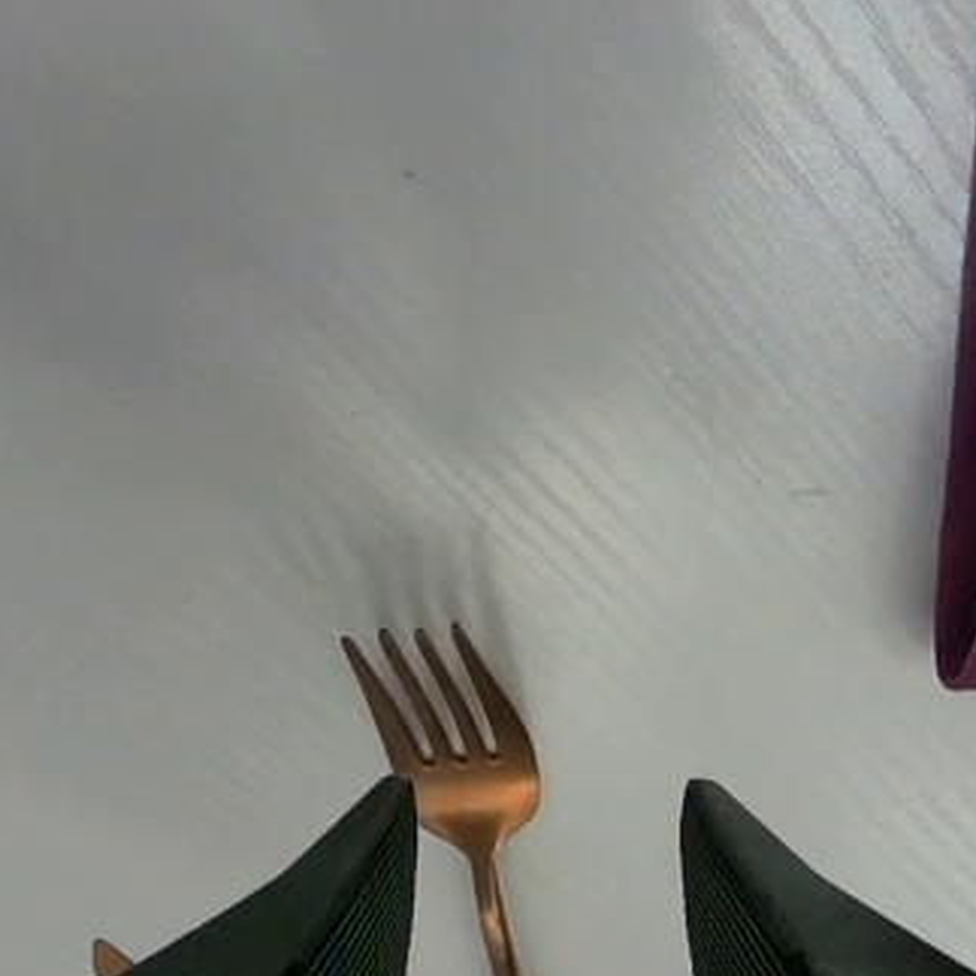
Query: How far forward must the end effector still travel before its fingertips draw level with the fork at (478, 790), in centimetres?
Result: Close to 4.1 centimetres.
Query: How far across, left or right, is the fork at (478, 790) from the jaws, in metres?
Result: Best guess: 0.013 metres to the left.
